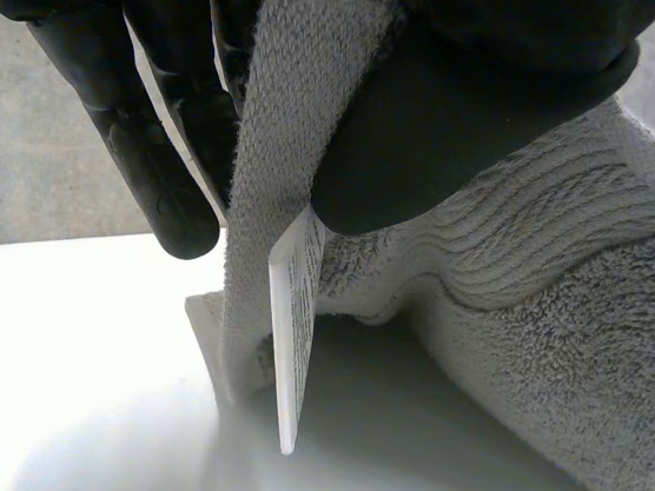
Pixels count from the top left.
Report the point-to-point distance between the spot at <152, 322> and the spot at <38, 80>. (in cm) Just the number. 37.1
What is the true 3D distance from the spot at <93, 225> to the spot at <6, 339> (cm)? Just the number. 28.7
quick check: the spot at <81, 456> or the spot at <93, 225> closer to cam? spot at <81, 456>
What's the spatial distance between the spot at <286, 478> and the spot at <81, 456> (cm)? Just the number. 10.9
